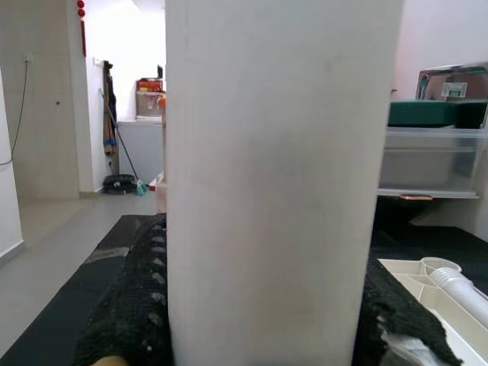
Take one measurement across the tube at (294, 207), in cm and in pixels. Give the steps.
Physical size: about 3.5 cm
Edges: (167, 207), (374, 207)
Size in the image = 374 - 167 = 207 px
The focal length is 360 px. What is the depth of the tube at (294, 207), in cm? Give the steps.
Depth = focal length * physical size / size in the image = 360 * 3.5 / 207 = 6.1 cm
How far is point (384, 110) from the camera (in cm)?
6.1
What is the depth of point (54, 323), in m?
0.42
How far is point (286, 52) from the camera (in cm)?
5.4
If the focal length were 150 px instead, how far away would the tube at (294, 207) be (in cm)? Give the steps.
Depth = focal length * physical size / size in the image = 150 * 3.5 / 207 = 2.5 cm
